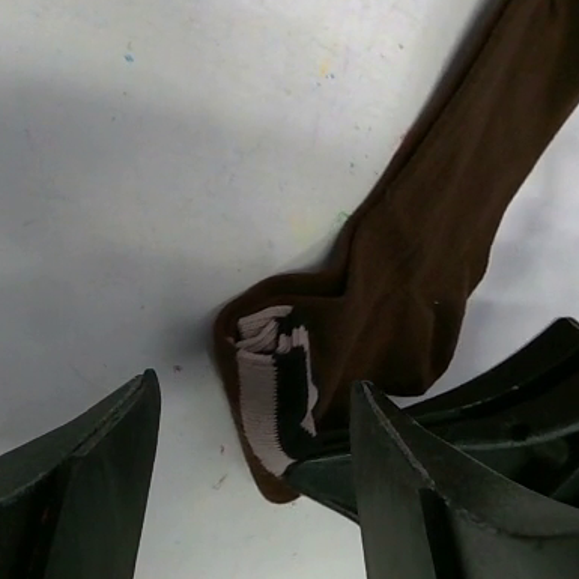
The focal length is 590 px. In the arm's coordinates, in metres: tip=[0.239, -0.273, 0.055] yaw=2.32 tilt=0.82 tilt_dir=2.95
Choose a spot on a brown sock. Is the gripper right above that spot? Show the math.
Brown sock: pixel (378, 316)
Spot straight below the gripper: (162, 330)
Gap right in the image: about 0.094 m
Gap up in the image: about -0.021 m (as if seen from straight overhead; perspective puts the point's pixel above the landing spot)
Image right, in the arm's axes = (cos(yaw), sin(yaw)) = (cos(2.32), sin(2.32)) = (-0.681, 0.732)
Image up, in the arm's axes = (-sin(yaw), cos(yaw)) = (-0.732, -0.681)
Move = gap right * image right + gap up * image up = 0.094 * (-0.681, 0.732) + (-0.021) * (-0.732, -0.681) = (-0.049, 0.083) m
New position = tip + move = (0.239, -0.273) + (-0.049, 0.083) = (0.190, -0.190) m
Length of the move = sqrt((-0.049)^2 + 0.083^2) = 0.096 m
Lined up (within 0.02 m)? 0.096 >= 0.02, so no
